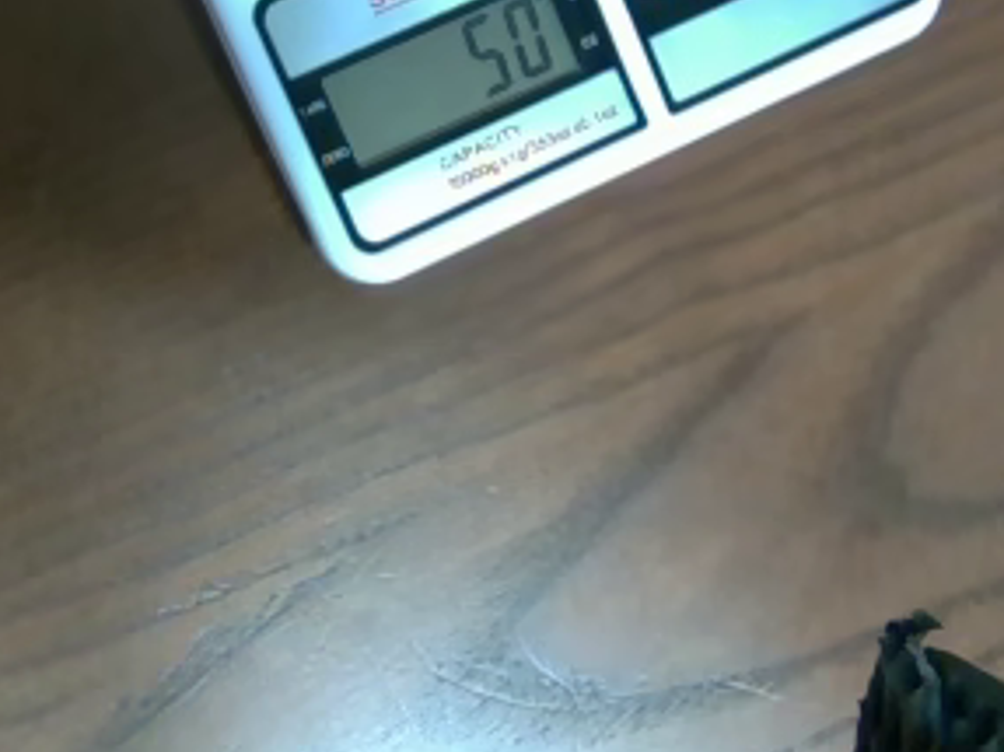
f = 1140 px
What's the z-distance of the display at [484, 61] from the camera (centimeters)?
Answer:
Depth: 23.1 cm.
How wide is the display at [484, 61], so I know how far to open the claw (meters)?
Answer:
Something like 0.019 m.
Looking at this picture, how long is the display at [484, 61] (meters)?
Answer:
0.050 m.
